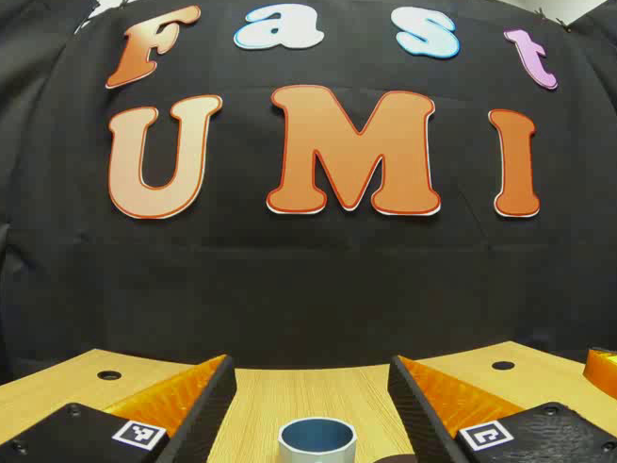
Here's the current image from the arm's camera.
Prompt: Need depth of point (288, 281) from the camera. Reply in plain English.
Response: Point (288, 281) has a depth from the camera of 64.9 centimeters.

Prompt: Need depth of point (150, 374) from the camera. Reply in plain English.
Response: Point (150, 374) has a depth from the camera of 53.2 centimeters.

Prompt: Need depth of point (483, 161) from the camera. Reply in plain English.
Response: Point (483, 161) has a depth from the camera of 64.7 centimeters.

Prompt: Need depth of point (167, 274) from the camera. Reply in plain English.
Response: Point (167, 274) has a depth from the camera of 64.3 centimeters.

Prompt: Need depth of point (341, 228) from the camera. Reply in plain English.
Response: Point (341, 228) has a depth from the camera of 65.1 centimeters.

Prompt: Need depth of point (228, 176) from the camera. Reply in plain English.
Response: Point (228, 176) has a depth from the camera of 64.6 centimeters.

